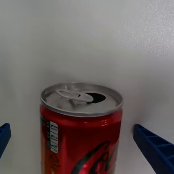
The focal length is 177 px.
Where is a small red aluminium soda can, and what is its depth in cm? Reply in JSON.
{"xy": [81, 147], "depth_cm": 9.3}
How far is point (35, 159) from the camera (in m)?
0.167
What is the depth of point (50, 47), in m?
0.137
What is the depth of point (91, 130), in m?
0.092
